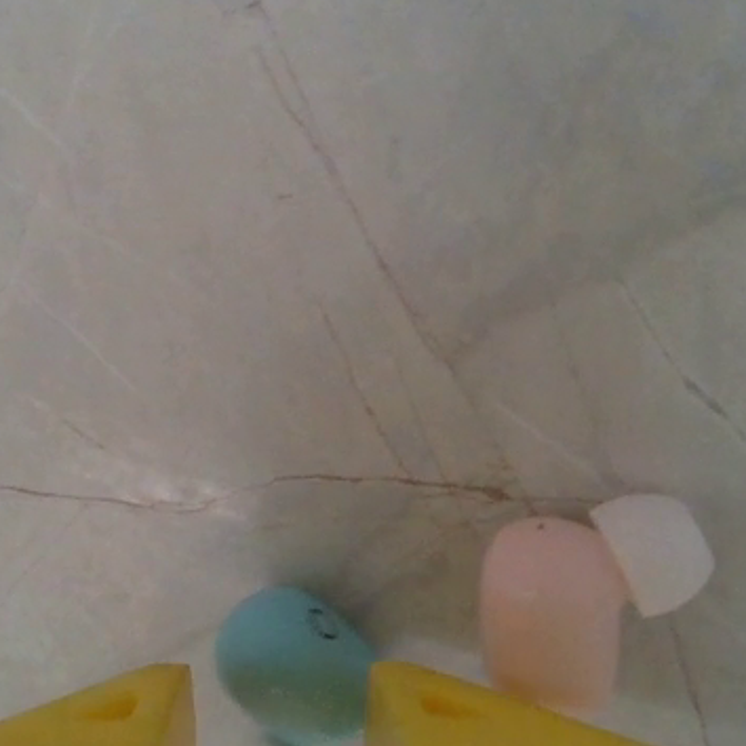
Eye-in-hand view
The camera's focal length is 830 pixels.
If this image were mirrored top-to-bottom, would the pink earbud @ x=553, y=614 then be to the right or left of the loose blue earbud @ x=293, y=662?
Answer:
right
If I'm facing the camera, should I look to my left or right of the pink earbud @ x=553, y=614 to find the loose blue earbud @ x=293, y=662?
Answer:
right
